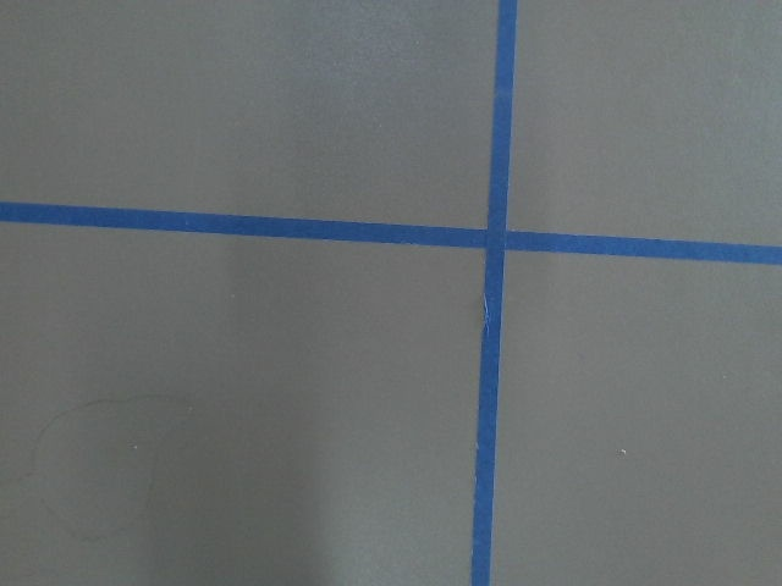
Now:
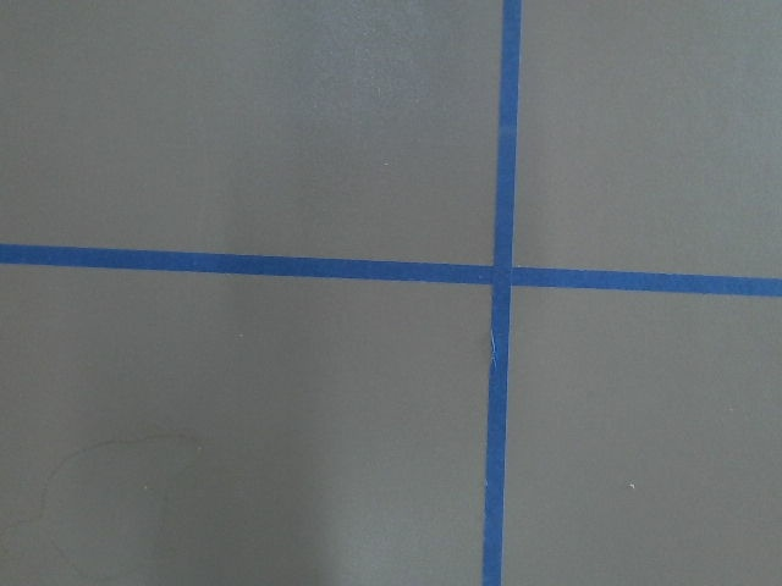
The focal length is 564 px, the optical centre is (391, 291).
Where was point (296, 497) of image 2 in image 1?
[286, 458]
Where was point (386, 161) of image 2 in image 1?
[381, 123]
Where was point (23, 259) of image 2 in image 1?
[14, 216]
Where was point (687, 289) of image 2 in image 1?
[682, 256]
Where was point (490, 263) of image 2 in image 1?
[484, 226]
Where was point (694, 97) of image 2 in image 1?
[692, 62]
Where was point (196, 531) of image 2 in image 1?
[186, 491]
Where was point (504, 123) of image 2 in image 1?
[499, 86]
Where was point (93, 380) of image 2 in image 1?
[84, 339]
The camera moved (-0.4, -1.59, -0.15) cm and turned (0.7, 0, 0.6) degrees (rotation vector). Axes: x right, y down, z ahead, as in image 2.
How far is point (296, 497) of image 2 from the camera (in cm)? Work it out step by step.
Match in image 1: (286, 458)
Lens distortion: small
Without the rotation = (286, 458) rotated by (-0.7, 0, -0.6) degrees = (287, 467)
Disparity in y = 467 − 497 = -30 px
Pixels from centre = 467 − 291 = 176 px
Depth = (focal length × move down − pixels from centre × move ahead) / disparity = (564 × (-1.59) − 176 × (-0.15)) / (-30) = (-896.76 − (-26.4)) / (-30) = -870.36 / (-30) = 29.0 cm
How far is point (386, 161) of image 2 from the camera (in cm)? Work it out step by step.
Match in image 1: (381, 123)
Lens distortion: small
Without the rotation = (381, 123) rotated by (-0.7, 0, -0.6) degrees = (379, 131)
Disparity in y = 131 − 161 = -30 px
Pixels from centre = 131 − 291 = -160 px
Depth = (focal length × move down − pixels from centre × move ahead) / disparity = (564 × (-1.59) − (-160) × (-0.15)) / (-30) = (-896.76 − 24) / (-30) = -920.76 / (-30) = 30.7 cm
